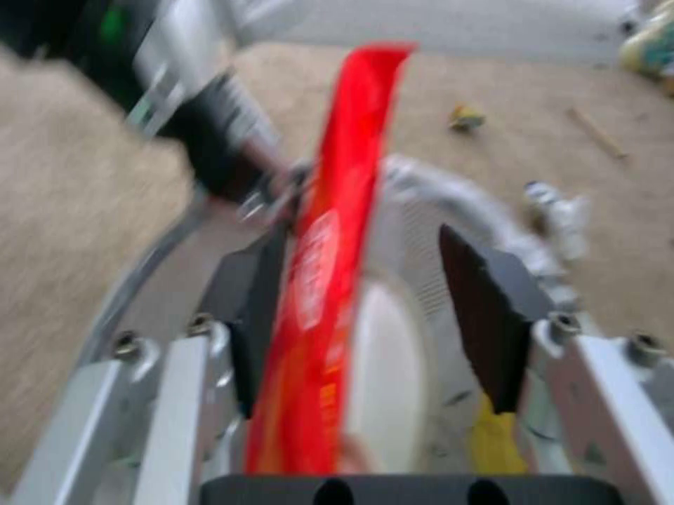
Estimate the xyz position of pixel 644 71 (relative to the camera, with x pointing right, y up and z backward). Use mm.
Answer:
(1425, 621, -1559)

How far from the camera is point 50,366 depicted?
1.369 feet

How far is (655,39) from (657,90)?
16.2cm

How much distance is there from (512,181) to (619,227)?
0.266 m

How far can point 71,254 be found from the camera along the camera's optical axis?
51.4 cm

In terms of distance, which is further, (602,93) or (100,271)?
(602,93)

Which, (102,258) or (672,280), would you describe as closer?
(102,258)

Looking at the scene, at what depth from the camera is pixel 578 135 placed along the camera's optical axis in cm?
111.7

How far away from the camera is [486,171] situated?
85.4cm

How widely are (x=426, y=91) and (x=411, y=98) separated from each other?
0.286ft

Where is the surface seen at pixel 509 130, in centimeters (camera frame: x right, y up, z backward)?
(53.6, 28.1, -105.1)

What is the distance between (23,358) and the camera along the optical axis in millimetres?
417

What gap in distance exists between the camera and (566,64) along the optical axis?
1572 millimetres

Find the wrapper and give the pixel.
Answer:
[330,266]

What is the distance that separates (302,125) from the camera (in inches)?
33.08

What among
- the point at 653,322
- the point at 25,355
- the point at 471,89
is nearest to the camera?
the point at 25,355

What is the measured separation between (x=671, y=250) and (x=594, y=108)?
682 millimetres

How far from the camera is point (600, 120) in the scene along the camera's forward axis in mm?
1222
